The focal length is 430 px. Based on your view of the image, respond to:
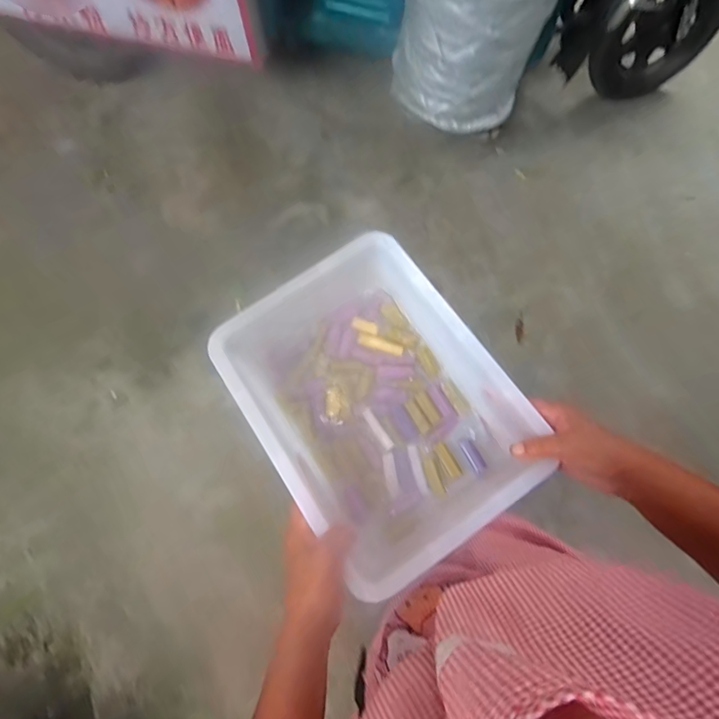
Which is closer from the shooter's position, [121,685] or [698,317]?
[121,685]

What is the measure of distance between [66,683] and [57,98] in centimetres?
202.2

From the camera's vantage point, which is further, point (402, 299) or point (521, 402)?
point (402, 299)

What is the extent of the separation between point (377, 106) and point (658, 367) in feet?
4.225

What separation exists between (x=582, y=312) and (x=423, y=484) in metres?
1.097

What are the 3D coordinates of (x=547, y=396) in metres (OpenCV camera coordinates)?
(0.601, 0.118, 1.377)

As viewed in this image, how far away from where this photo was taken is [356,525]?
1.503ft

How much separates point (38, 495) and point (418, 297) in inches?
51.10

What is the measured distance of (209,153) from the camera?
1560mm

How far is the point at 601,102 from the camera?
1.698 metres

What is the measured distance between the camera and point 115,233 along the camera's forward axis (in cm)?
142.8

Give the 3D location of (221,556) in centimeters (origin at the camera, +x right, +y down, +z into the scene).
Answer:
(-37.3, 53.5, 117.1)

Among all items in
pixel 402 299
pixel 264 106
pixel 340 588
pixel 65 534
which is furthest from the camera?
pixel 264 106

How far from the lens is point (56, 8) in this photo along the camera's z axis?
4.670 ft

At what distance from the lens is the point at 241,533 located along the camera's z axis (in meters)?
1.179

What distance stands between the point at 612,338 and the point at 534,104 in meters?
1.024

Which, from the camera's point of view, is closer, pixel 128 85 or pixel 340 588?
pixel 340 588

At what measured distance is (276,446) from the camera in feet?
1.404

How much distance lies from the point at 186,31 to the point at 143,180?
19.76 inches

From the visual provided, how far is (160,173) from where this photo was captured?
5.036 feet

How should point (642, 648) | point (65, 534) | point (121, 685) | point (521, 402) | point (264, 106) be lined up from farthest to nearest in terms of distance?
point (264, 106)
point (65, 534)
point (121, 685)
point (521, 402)
point (642, 648)

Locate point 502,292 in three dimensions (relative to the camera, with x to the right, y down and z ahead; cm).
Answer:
(45.4, -21.2, 137.5)

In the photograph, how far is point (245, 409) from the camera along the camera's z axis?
434 millimetres
